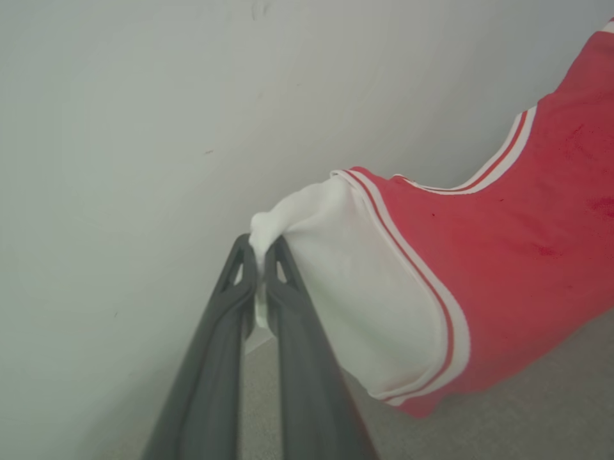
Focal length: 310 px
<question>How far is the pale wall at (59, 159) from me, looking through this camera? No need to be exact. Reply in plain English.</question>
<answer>The pale wall at (59, 159) sits about 28 centimeters away.</answer>
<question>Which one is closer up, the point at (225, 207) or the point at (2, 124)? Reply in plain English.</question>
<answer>Going with the point at (2, 124).</answer>
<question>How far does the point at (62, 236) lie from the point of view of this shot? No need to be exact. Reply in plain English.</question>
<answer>I'd say 33 centimeters.</answer>
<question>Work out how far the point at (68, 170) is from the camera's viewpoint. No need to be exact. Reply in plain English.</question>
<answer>Looks like 29 centimeters.</answer>
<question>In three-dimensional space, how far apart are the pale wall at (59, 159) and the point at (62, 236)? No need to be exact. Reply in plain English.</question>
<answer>That's roughly 9 centimeters.</answer>
